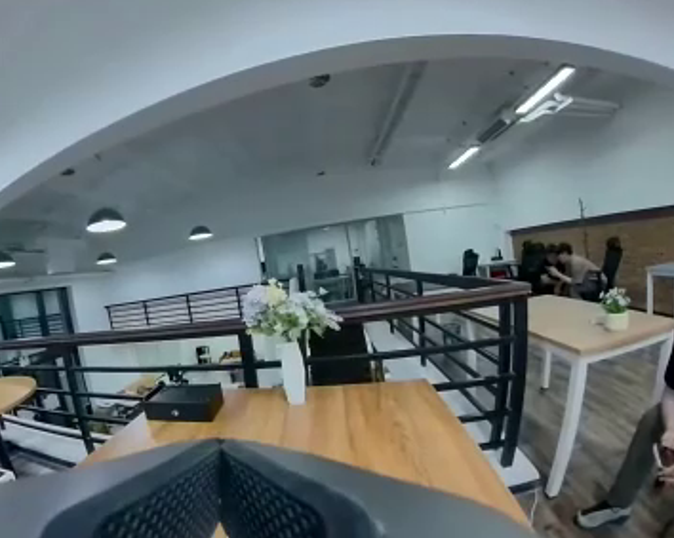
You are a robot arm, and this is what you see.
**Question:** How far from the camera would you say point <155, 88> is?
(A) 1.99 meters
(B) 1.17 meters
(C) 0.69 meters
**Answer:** B

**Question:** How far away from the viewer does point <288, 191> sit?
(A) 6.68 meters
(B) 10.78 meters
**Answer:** A

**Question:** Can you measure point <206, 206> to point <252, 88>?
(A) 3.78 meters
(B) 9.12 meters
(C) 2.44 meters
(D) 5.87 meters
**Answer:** D

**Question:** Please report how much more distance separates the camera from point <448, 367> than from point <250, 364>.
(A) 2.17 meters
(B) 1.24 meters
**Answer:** B

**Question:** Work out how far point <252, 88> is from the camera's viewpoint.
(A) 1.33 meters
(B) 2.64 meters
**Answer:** A

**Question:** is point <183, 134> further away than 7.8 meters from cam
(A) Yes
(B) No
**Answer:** B

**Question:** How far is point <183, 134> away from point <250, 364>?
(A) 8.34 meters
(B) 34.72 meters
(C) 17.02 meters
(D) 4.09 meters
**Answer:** D

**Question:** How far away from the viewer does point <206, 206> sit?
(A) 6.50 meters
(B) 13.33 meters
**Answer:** A

